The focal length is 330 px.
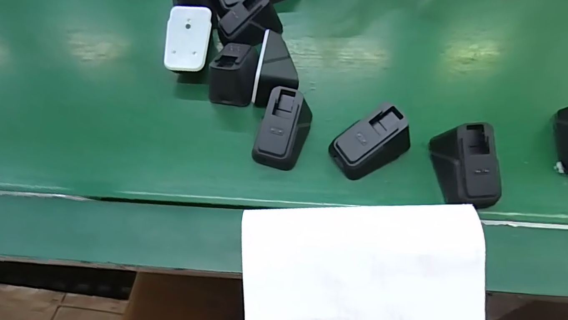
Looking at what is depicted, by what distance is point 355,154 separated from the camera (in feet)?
0.928

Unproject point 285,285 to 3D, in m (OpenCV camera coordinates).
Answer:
(0.001, 0.093, 0.242)

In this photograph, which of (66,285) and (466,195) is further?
(66,285)

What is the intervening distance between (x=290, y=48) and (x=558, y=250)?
1.003 feet

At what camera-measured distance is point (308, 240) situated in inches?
9.75

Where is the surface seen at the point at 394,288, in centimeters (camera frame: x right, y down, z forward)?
(7.9, 9.2, 23.6)

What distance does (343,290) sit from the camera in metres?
0.239

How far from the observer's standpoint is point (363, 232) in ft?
0.806

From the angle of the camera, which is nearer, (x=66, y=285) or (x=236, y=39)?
(x=236, y=39)

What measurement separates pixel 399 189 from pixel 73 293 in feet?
2.202

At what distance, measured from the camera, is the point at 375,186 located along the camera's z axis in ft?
0.954

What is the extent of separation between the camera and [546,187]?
0.289 meters

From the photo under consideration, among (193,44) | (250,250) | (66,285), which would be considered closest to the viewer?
(250,250)

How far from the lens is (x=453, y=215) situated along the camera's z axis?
9.32 inches

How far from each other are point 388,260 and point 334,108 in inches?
6.15

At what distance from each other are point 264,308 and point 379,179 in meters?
0.145

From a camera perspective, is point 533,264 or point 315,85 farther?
point 315,85

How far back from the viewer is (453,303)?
0.230 meters

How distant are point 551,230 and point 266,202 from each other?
23.6 centimetres

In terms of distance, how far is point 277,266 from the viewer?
0.794 ft

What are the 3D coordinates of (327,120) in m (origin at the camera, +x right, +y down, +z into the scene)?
(0.043, -0.039, 0.325)

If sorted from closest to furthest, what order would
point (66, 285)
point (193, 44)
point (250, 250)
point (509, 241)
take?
1. point (250, 250)
2. point (509, 241)
3. point (193, 44)
4. point (66, 285)

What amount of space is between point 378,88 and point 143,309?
0.479m
